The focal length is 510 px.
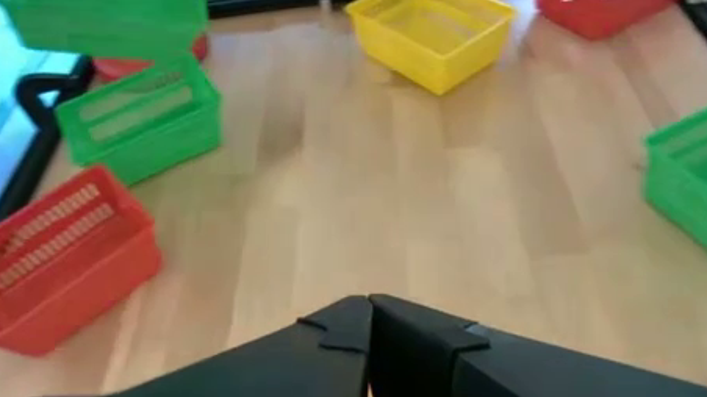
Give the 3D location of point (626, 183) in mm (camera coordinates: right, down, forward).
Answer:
(234, -12, 451)

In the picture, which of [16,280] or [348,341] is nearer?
[348,341]

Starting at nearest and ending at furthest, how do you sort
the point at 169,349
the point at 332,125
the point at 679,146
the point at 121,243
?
1. the point at 169,349
2. the point at 679,146
3. the point at 121,243
4. the point at 332,125

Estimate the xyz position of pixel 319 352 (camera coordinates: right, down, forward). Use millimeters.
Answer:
(-4, 19, 63)

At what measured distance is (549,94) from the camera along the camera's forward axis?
1.782ft

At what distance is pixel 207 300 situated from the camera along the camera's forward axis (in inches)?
16.13

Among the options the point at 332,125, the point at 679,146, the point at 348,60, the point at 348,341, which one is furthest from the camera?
the point at 348,60

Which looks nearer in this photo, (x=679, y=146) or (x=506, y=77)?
(x=679, y=146)

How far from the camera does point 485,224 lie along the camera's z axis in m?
0.435

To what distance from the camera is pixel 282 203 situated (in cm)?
47.6

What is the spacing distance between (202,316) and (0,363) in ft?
0.561

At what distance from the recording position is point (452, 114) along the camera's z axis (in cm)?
53.7

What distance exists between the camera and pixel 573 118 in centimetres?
51.5

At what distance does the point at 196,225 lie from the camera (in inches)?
18.45

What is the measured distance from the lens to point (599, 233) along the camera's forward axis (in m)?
0.417

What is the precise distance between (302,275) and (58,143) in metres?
0.365

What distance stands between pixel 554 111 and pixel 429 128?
0.407ft

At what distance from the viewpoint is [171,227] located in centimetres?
47.2

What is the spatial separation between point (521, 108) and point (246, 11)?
424 mm

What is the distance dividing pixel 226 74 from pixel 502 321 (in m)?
0.454

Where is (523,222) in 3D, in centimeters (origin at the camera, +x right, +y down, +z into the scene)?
(14.1, 2.1, 43.2)

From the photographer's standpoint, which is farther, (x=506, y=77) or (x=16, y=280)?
(x=506, y=77)

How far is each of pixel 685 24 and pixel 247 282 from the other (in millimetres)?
563
